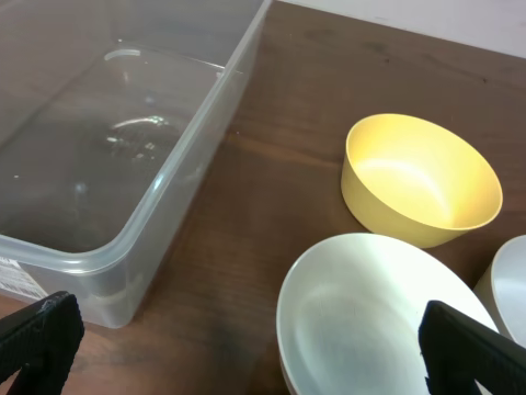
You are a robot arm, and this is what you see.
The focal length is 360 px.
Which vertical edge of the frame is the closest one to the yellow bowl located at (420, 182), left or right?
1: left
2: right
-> 2
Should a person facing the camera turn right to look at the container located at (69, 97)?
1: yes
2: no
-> 1
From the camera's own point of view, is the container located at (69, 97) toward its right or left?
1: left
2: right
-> 1
